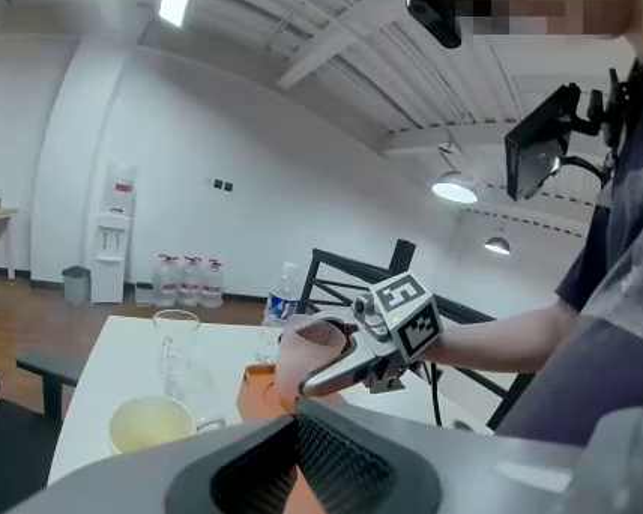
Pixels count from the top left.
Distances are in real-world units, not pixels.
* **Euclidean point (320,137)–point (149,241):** 97.1 inches
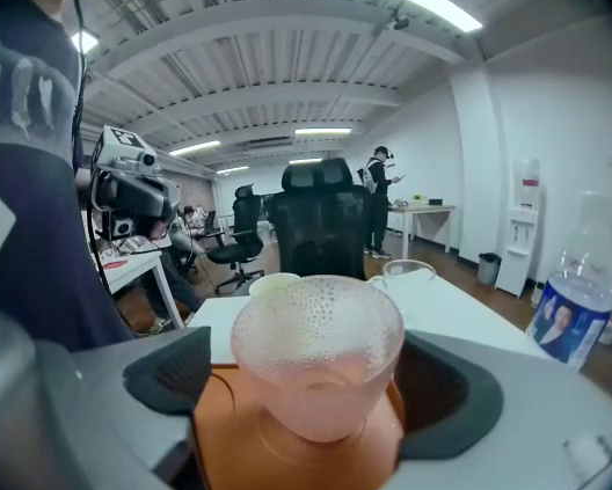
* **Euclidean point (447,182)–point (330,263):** 102.1 inches
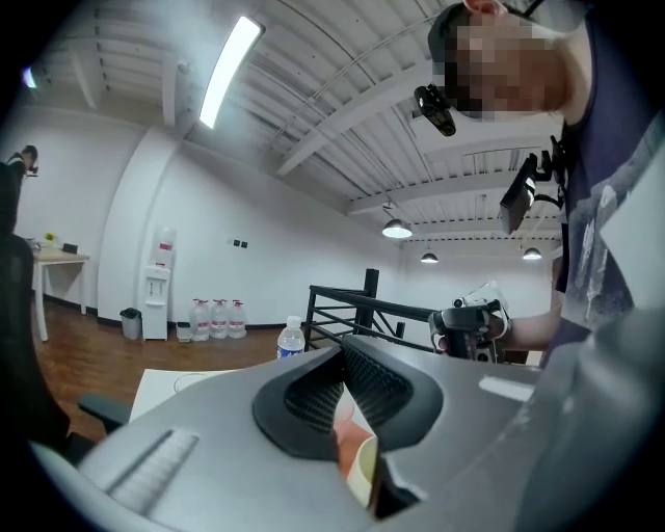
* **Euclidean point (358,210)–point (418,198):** 52.4 inches
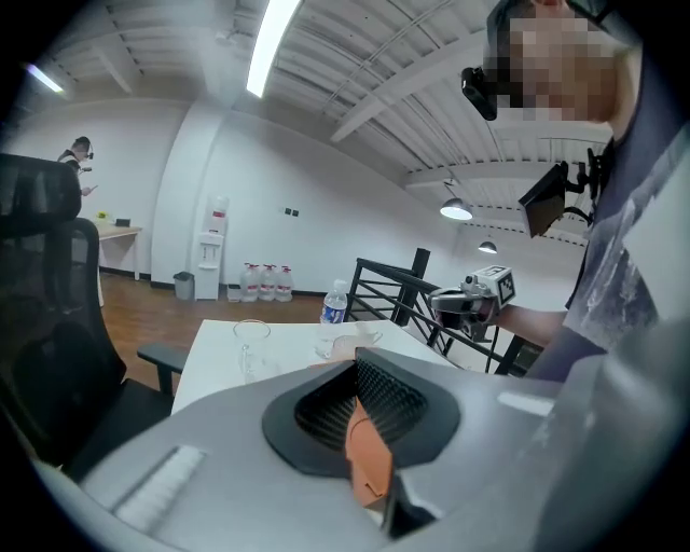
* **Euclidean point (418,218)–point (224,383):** 169.8 inches
